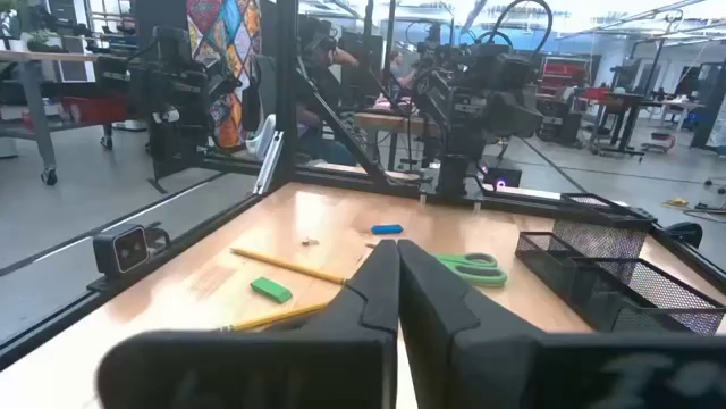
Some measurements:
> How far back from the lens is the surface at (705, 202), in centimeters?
The depth is 349.8 centimeters.
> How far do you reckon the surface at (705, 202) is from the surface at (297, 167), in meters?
That's roughly 4.353 meters.
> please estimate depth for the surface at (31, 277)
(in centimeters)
Estimated at 182.9 centimeters.
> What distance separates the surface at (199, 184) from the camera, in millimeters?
The camera is 3216 millimeters from the surface at (199, 184).
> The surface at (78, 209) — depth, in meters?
2.613 meters from the camera.
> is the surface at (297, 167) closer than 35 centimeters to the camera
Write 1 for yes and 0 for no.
0
